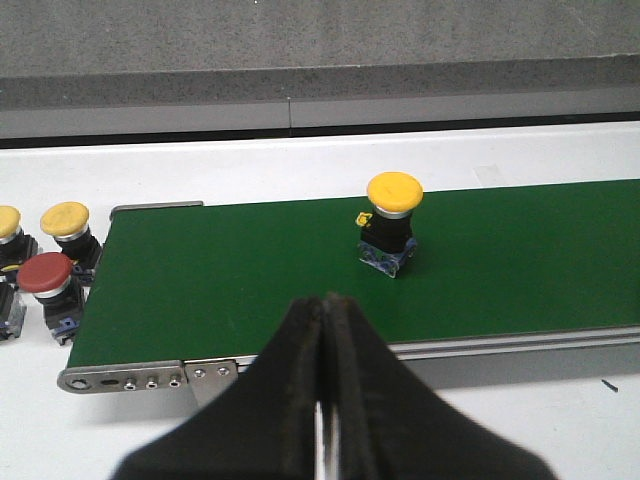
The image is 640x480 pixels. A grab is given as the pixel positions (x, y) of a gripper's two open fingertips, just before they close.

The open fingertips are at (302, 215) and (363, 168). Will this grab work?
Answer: No

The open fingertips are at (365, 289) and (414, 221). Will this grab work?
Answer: No

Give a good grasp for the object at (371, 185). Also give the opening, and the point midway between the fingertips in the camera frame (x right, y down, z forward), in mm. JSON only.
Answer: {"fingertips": [[343, 200], [440, 243]], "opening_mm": 78, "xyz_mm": [49, 2, 351]}

